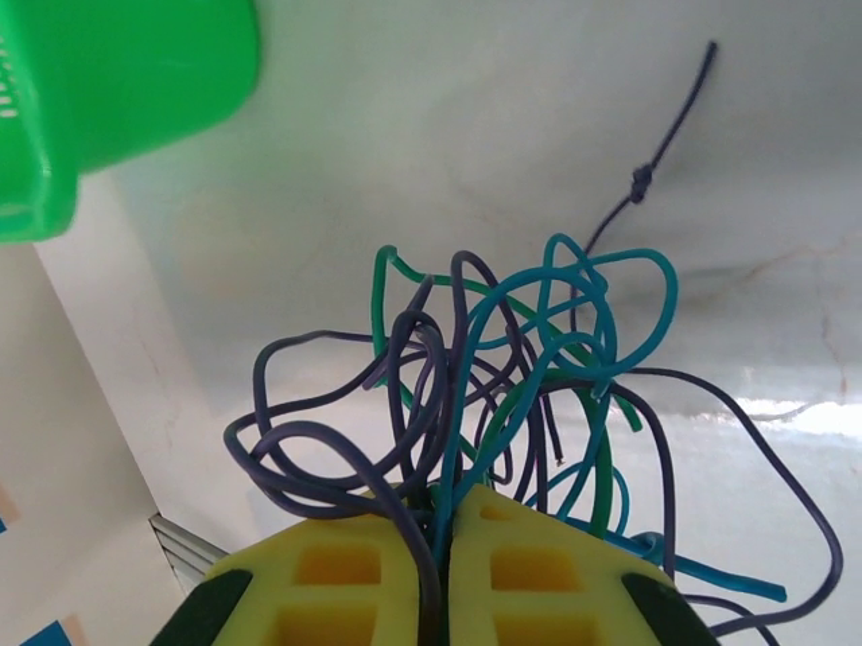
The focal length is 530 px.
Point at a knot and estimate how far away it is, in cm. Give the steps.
Pixel: (641, 178)
Opposite edges: (638, 203), (644, 164)
Apparent size = sqrt((644 - 638)^2 + (203 - 164)^2) = 39 px
Actual size ≈ 1.0 cm
Distance = focal length * actual size / apparent size = 530 * 1.0 / 39 = 13.6 cm
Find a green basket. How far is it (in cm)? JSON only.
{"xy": [109, 80], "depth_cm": 15.9}
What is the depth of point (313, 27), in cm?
19.4
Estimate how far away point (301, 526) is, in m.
0.075
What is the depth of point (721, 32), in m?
0.117
